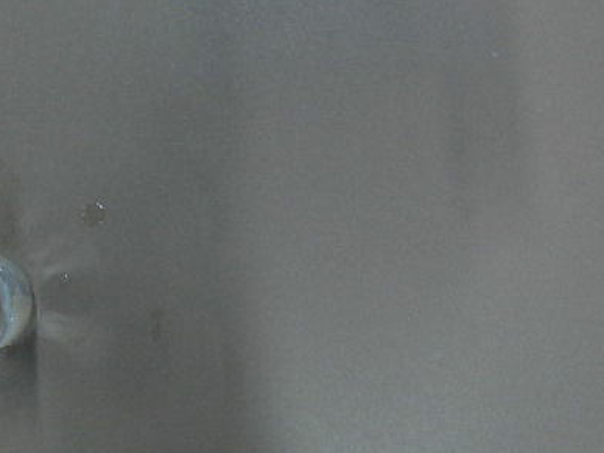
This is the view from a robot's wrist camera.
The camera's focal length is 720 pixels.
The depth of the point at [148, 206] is 33.5 cm.
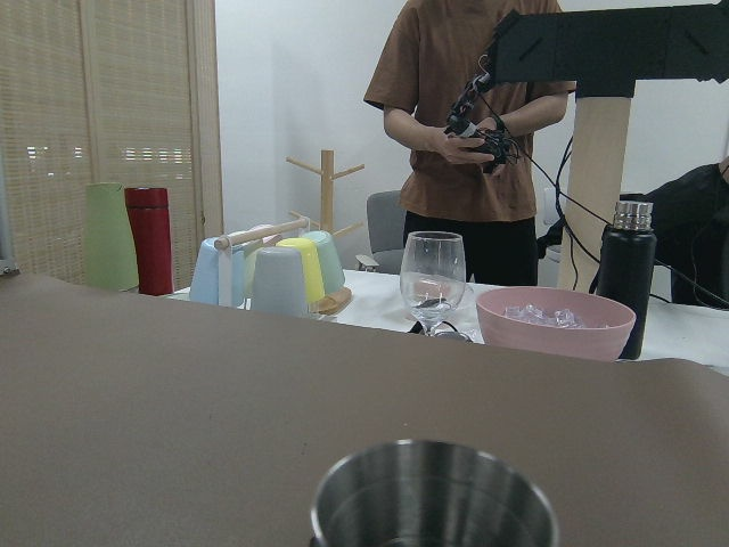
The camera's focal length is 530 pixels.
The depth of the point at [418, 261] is 59.3 cm.
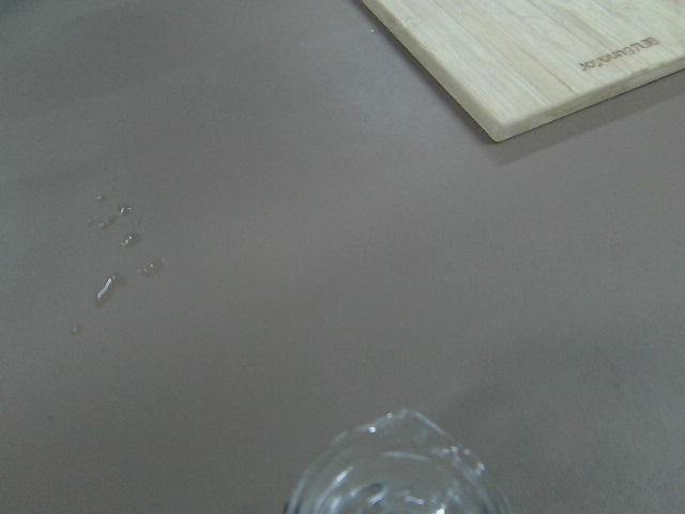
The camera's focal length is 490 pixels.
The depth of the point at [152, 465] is 24.6 cm.
